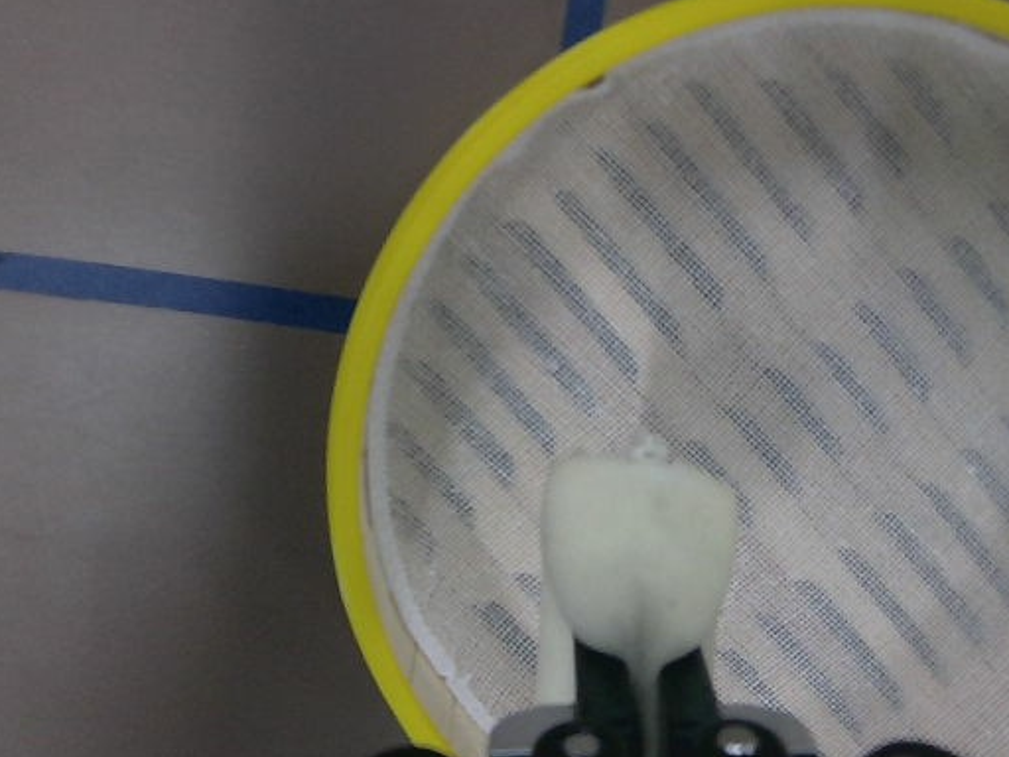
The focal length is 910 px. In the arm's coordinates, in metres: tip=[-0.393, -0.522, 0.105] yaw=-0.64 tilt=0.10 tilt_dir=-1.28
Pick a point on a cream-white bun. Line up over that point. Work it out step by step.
Cream-white bun: at (639, 535)
Going straight down, the gripper lands at: (577, 485)
Gap right in the image ≈ 0.000 m
Gap up in the image ≈ 0.028 m (measured in the arm's xy plane; from this camera angle, the point appears below the landing spot)
Image right, in the arm's axes = (cos(yaw), sin(yaw)) = (cos(-0.64), sin(-0.64)) = (0.802, -0.597)
Image up, in the arm's axes = (-sin(yaw), cos(yaw)) = (0.597, 0.802)
Move = gap right × image right + gap up × image up = 0.000 × (0.802, -0.597) + 0.028 × (0.597, 0.802) = (0.017, 0.022) m
Target = tip + move = (-0.393, -0.522) + (0.017, 0.022) = (-0.376, -0.500) m
Distance to move = √(0.017² + 0.022²) = 0.028 m
Lined up to begin with (within 0.02 m)? 0.028 ≥ 0.02, so no
